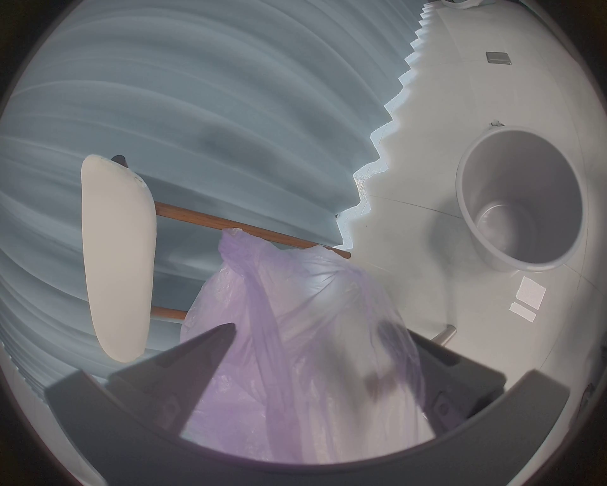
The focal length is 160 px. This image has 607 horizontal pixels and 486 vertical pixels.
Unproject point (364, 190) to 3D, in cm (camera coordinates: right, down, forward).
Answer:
(26.5, -22.7, 66.7)

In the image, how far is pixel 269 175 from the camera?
1.590 ft

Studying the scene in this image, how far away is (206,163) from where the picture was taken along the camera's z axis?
0.377m

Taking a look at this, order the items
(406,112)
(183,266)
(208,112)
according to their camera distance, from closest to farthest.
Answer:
(208,112), (183,266), (406,112)

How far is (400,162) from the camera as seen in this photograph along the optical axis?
568 mm

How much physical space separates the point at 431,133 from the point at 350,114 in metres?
0.325

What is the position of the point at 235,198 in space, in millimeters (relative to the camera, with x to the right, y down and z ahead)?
(-198, -130, 447)

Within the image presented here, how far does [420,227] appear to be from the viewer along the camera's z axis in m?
0.456

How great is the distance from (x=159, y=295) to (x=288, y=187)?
1.761 ft

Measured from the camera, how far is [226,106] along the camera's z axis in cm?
31.6

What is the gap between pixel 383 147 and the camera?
640mm

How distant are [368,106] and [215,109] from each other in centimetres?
56.6

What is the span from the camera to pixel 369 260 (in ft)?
1.886

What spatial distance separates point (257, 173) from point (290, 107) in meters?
0.250

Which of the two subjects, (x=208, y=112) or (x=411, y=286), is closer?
(x=208, y=112)

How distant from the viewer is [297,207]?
1.843 ft

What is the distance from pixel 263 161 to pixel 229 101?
7.81 inches

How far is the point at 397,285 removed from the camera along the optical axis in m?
0.475

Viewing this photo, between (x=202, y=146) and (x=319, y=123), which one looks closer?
(x=202, y=146)

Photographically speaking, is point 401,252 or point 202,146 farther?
point 401,252

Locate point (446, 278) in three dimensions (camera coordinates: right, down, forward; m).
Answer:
(0.394, 0.097, 0.356)

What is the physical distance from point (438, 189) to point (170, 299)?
92.1cm

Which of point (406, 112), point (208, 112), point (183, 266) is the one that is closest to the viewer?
point (208, 112)
